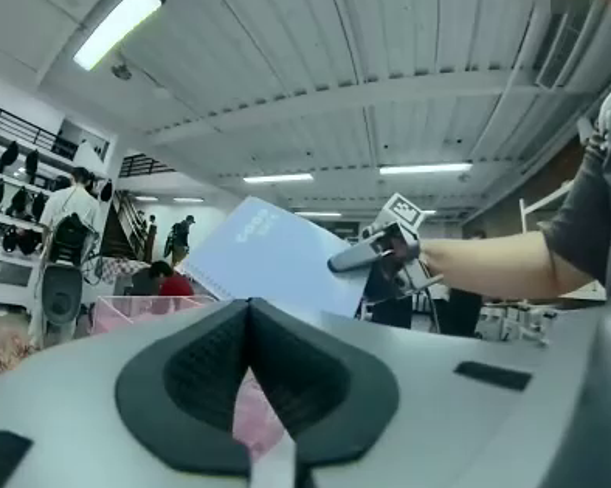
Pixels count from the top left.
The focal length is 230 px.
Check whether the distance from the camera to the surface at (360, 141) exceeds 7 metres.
nope
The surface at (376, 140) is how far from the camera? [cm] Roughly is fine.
318 centimetres
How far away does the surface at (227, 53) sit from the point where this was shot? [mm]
1662 millimetres
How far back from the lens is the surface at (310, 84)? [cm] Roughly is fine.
214 centimetres
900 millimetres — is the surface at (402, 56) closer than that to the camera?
nope
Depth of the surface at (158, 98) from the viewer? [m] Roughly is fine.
2.28 metres
